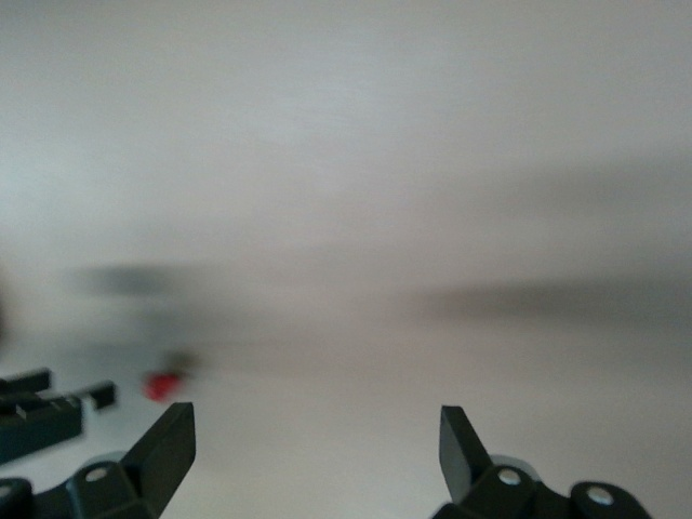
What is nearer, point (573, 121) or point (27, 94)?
point (573, 121)

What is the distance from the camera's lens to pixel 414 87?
29.8 cm

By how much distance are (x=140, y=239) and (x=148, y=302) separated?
67 millimetres

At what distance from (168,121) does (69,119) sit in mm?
112

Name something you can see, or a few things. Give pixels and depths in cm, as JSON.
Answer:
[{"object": "small red strawberry", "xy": [162, 385], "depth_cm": 43.2}]

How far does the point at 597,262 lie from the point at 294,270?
23.6cm

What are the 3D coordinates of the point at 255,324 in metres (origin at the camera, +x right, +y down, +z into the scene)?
(-0.088, 0.061, 0.398)

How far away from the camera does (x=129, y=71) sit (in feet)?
1.181

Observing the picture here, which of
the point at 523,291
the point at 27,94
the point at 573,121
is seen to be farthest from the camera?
the point at 27,94

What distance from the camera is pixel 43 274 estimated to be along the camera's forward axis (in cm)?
46.2

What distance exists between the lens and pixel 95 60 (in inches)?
14.42

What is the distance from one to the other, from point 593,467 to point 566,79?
303 mm

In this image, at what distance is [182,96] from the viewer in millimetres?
352

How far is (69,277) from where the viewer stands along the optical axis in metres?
0.452

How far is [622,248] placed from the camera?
0.289 m

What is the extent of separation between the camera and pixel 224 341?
414 mm

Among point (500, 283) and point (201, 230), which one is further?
point (201, 230)

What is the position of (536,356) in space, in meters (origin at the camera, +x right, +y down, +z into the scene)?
(0.148, 0.075, 0.328)
